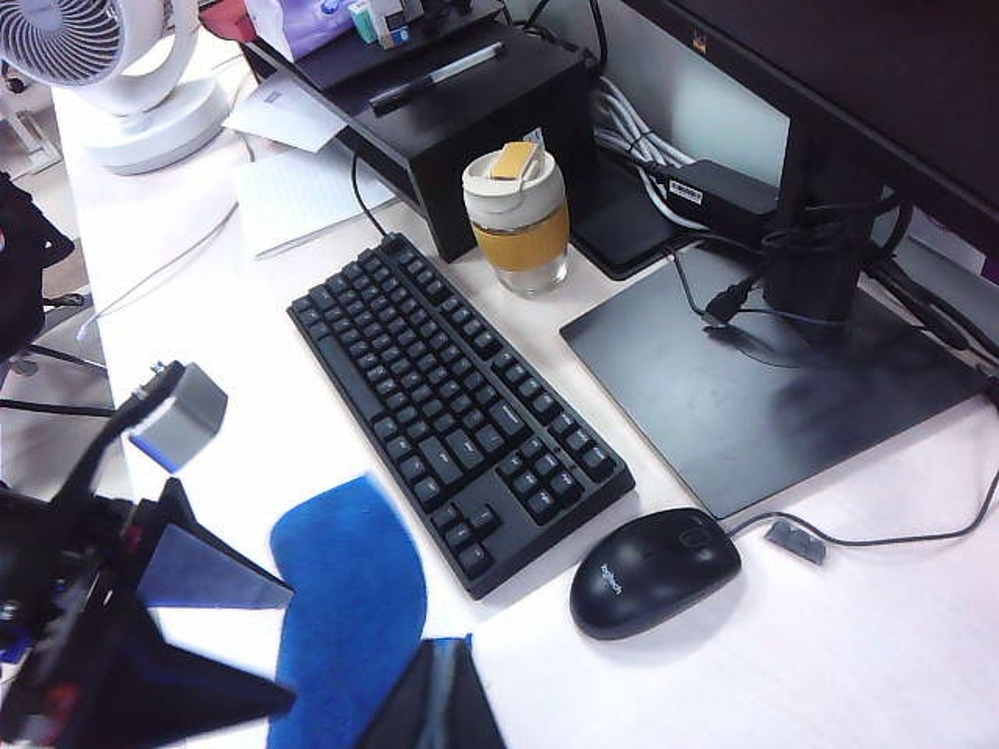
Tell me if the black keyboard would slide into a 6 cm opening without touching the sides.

no

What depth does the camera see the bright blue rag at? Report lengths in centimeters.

50.8

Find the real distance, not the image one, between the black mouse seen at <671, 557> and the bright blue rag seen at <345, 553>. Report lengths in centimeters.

22.9

